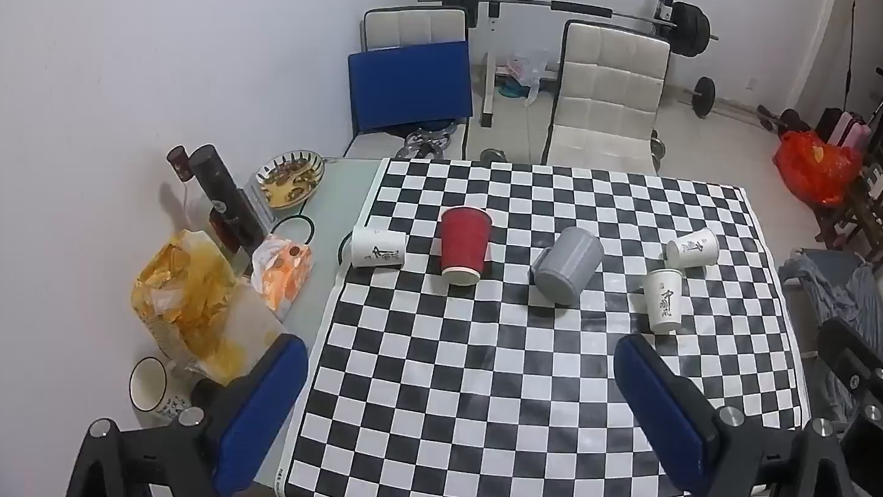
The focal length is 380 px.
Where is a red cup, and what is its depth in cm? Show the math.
Location: (464, 244)
Edge pixels: (456, 285), (468, 206)
Span in the image = sqrt((468 - 456)^2 + (285 - 206)^2) = 80 px
True span ≈ 13.1 cm
Depth = focal length * true span / span in the image = 380 * 13.1 / 80 = 62.2 cm
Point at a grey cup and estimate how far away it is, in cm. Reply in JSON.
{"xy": [565, 264], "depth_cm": 56.0}
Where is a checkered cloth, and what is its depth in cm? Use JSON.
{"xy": [457, 393], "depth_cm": 51.3}
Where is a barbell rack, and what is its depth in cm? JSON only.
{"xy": [579, 9], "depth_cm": 171.0}
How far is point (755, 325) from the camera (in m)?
0.538
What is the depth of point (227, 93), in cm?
65.2
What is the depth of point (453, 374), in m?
0.532
